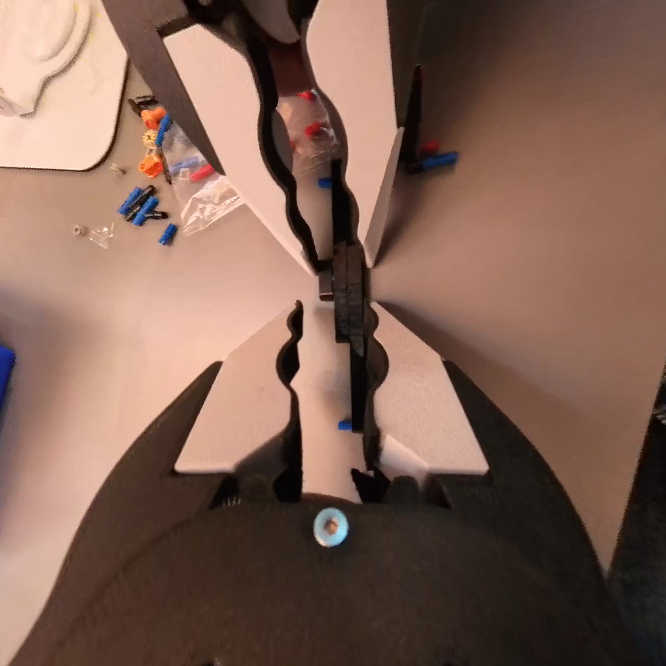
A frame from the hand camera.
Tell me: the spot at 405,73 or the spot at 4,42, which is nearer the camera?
the spot at 405,73
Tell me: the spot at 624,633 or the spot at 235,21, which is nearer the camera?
the spot at 624,633
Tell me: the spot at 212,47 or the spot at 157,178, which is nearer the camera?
the spot at 212,47
